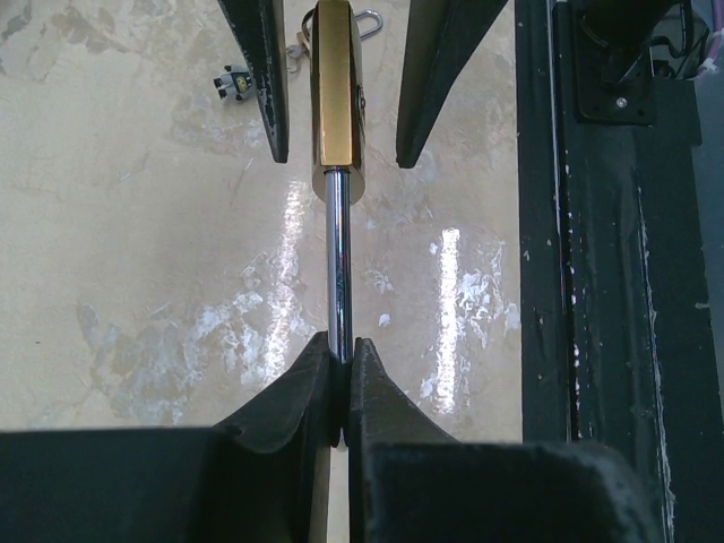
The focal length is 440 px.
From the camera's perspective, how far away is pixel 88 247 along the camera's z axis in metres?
0.337

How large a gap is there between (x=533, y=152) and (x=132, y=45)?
0.362 meters

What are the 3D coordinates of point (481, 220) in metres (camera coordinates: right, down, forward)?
(0.092, -0.045, 0.363)

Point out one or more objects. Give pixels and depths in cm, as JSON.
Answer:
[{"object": "brass padlock", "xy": [337, 91], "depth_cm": 11.6}]

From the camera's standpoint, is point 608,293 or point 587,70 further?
point 587,70

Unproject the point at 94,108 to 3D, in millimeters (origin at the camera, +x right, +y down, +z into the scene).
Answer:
(-230, -140, 364)

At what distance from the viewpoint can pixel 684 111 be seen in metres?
0.391

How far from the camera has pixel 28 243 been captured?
0.334 meters

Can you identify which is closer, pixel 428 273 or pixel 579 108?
pixel 428 273

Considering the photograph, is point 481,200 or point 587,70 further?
point 587,70

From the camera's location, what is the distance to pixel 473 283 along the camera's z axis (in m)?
0.349

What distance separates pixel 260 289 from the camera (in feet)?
1.107

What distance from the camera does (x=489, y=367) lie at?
335mm

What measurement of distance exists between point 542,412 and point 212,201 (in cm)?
30.4

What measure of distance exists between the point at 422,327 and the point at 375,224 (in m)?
0.090

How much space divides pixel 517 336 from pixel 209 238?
0.826ft

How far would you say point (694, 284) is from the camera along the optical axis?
35.2 centimetres

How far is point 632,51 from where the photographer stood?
388 mm
